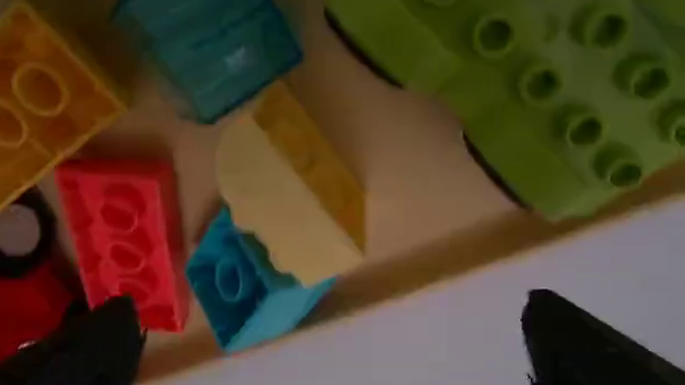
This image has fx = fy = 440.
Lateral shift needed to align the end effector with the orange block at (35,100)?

Left 7 cm

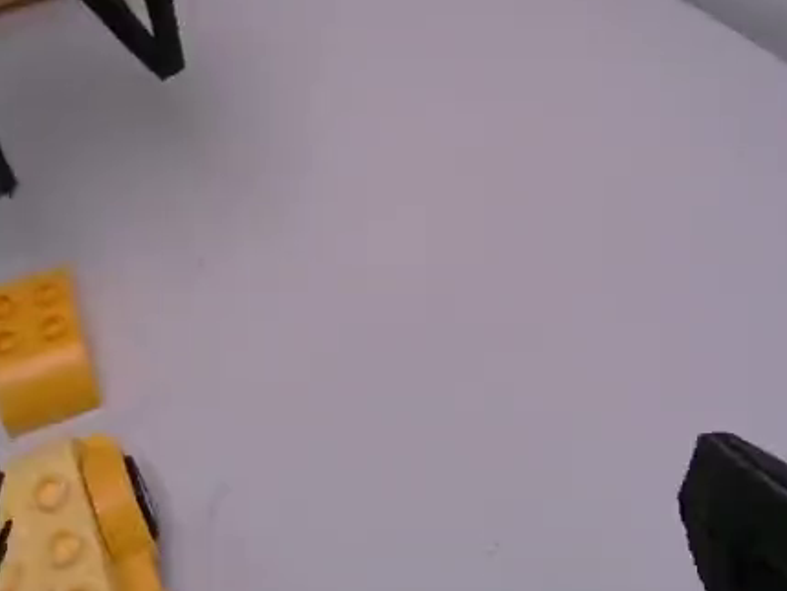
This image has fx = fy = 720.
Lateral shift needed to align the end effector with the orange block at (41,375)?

Left 10 cm

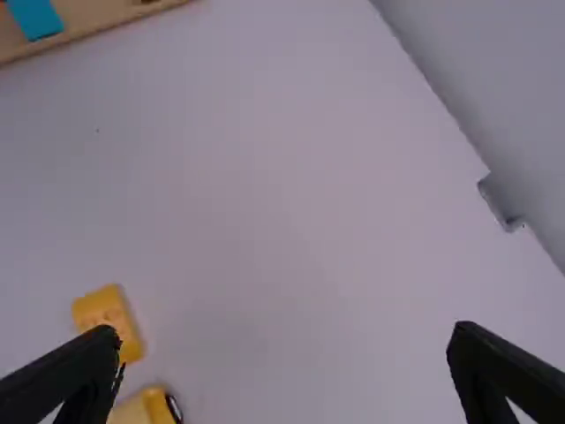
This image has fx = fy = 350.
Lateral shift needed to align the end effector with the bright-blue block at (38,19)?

Left 21 cm

